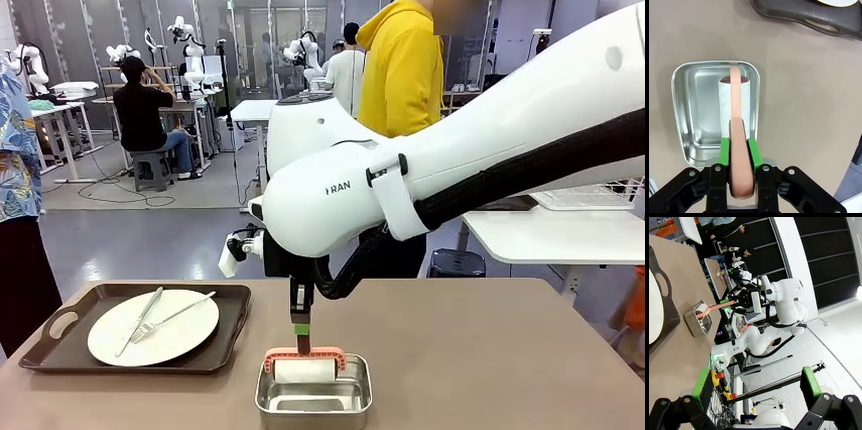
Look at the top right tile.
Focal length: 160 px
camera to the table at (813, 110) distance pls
From the viewpoint of this photo, the table at (813, 110) is 33.9 cm away.
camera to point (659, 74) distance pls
From the viewpoint of this photo, point (659, 74) is 24.5 cm away.
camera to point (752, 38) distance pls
From the viewpoint of this photo, point (752, 38) is 26.1 cm away.
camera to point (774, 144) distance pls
From the viewpoint of this photo, point (774, 144) is 34.9 cm away.
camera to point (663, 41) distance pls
From the viewpoint of this photo, point (663, 41) is 22.8 cm away.
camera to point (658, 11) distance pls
From the viewpoint of this photo, point (658, 11) is 20.6 cm away.
